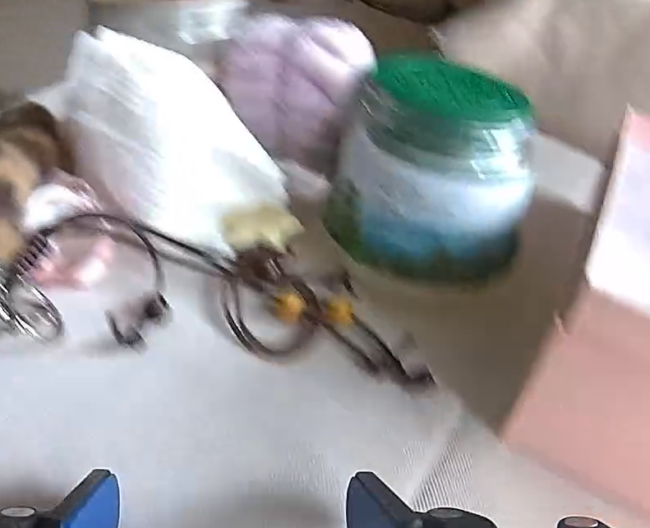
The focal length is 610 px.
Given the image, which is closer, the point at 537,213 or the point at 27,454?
the point at 27,454

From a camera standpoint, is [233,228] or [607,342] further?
[233,228]

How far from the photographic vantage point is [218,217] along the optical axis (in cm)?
25.1

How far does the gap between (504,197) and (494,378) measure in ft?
0.217

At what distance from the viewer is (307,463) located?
179mm

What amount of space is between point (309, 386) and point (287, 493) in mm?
44

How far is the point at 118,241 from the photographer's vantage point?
0.250 m

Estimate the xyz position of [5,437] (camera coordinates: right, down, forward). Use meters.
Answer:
(-0.100, 0.053, 0.168)

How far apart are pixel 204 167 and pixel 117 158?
36mm

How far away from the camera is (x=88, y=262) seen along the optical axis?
0.764ft

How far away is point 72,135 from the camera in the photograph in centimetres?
24.0

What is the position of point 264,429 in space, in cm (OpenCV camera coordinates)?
(-1.9, 5.2, 18.7)

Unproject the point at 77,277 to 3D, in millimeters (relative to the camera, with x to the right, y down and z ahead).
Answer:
(-98, 4, 230)

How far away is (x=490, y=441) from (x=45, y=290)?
176 millimetres

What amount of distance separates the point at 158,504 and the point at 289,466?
0.135 feet

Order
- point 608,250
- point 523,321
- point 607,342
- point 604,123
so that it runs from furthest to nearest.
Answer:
point 604,123 > point 608,250 > point 523,321 > point 607,342

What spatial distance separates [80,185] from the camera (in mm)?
240

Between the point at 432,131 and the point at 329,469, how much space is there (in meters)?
0.118

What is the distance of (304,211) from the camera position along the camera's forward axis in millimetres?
279

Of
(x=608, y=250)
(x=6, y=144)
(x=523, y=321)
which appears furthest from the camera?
(x=608, y=250)

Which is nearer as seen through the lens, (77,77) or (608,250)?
(77,77)

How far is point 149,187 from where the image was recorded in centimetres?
23.8

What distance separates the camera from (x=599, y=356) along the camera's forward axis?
162 millimetres
